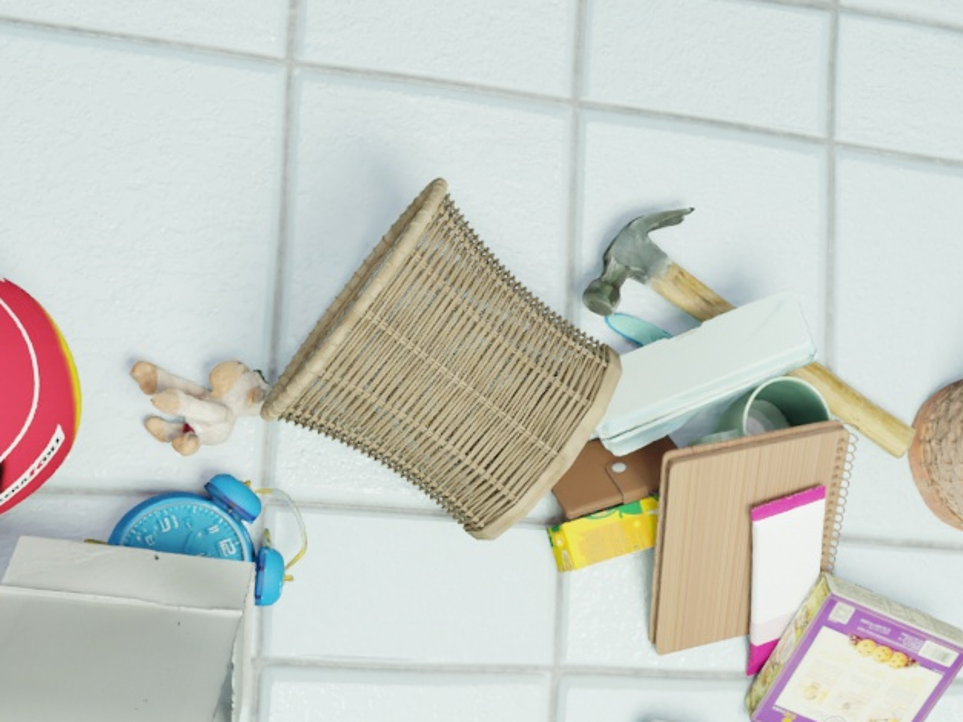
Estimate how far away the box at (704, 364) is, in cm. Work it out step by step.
Edge pixels: (594, 432), (812, 333)
True span ≈ 20.1 cm
Apparent span = √((812 - 594)² + (432 - 333)²) = 239 px
Focal length ≈ 1410 px
Distance from the camera = focal length × true span / apparent span = 1410 × 20.1 / 239 = 118.6 cm
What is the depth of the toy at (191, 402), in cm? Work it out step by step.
Edge pixels: (137, 384), (268, 385)
True span ≈ 10.3 cm
Apparent span = √((268 - 137)² + (385 - 384)²) = 131 px
Distance from the camera = focal length × true span / apparent span = 1410 × 10.3 / 131 = 110.9 cm
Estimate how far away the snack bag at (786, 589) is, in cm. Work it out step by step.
Edge pixels: (762, 504), (757, 673)
True span ≈ 14.5 cm
Apparent span = √((762 - 757)² + (673 - 504)²) = 169 px
Distance from the camera = focal length × true span / apparent span = 1410 × 14.5 / 169 = 121.0 cm
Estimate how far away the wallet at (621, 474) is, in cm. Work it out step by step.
Edge pixels: (556, 482), (675, 447)
True span ≈ 10.6 cm
Apparent span = √((675 - 556)² + (482 - 447)²) = 124 px
Distance from the camera = focal length × true span / apparent span = 1410 × 10.6 / 124 = 120.5 cm
